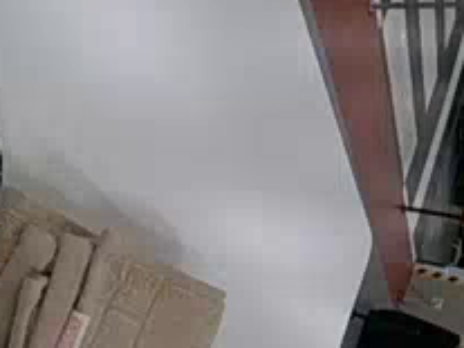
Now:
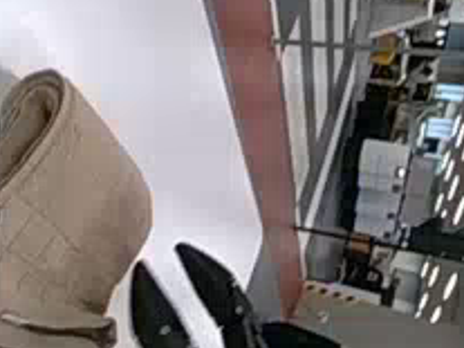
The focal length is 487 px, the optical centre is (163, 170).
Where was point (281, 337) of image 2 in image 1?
[388, 326]
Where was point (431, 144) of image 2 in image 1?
out of view
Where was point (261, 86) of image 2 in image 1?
[360, 57]
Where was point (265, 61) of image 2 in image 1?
[364, 29]
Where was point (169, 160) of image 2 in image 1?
[254, 178]
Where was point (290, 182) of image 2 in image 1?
[395, 159]
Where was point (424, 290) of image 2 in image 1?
out of view
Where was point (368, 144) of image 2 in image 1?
out of view
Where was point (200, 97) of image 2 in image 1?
[291, 95]
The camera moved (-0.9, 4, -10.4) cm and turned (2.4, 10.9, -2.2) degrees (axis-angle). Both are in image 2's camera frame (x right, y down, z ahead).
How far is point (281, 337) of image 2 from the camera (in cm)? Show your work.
In image 1: (388, 326)
Lens distortion: small
Without the rotation = (388, 326) rotated by (-2.4, -10.9, 2.2) degrees = (280, 344)
Parallax in y = 344 − 337 = 7 px, too small to triangulate
Depth by eye ≈ 439.0 cm
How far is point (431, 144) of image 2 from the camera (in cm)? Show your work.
In image 1: out of view, so can't triangulate
Depth by eye ≈ 857.2 cm
